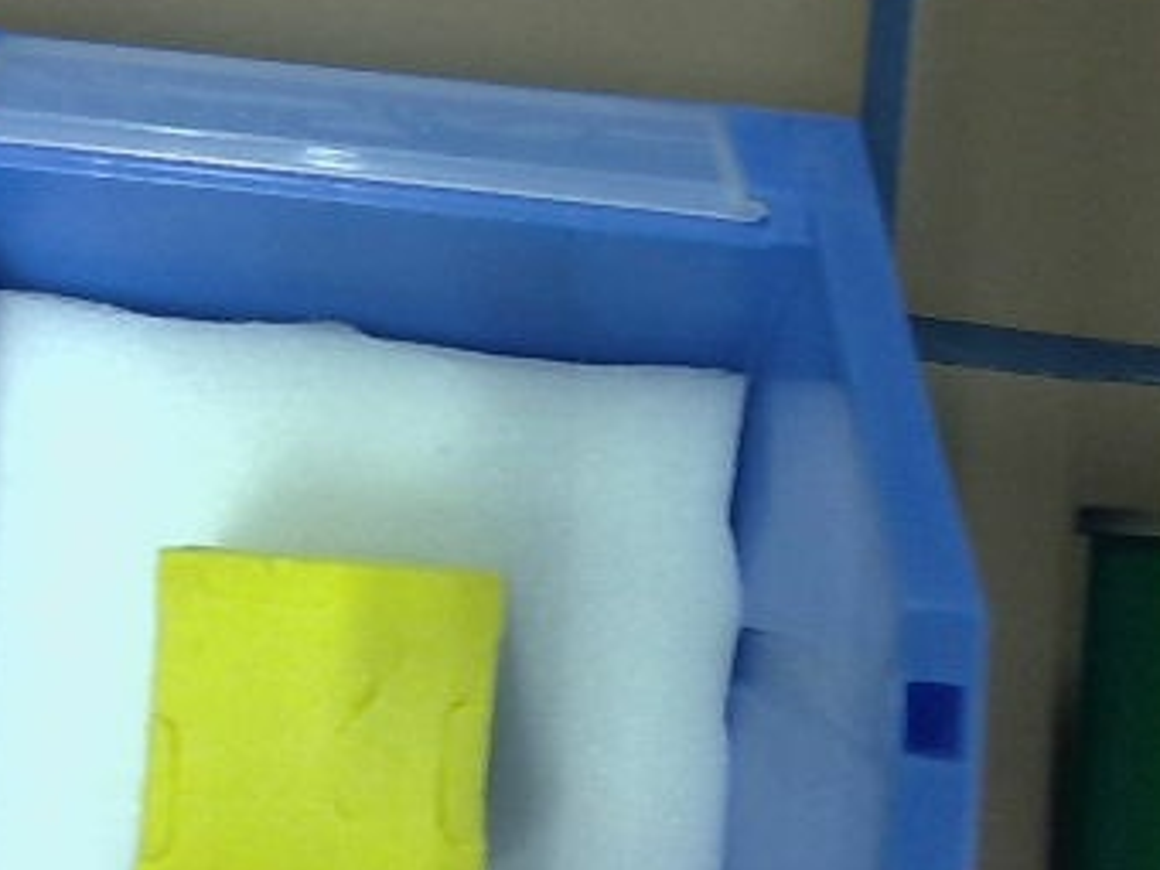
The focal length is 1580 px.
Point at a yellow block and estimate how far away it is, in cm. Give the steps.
Pixel: (325, 690)
Opposite edges: (153, 737), (486, 762)
Span in the image = √((486 − 153)² + (762 − 737)²) = 334 px
Actual span ≈ 5.6 cm
Distance from the camera = focal length × actual span ÷ span in the image = 1580 × 5.6 ÷ 334 = 26.5 cm
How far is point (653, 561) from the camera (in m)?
0.326
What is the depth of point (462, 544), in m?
0.327
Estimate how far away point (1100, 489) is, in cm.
35.2
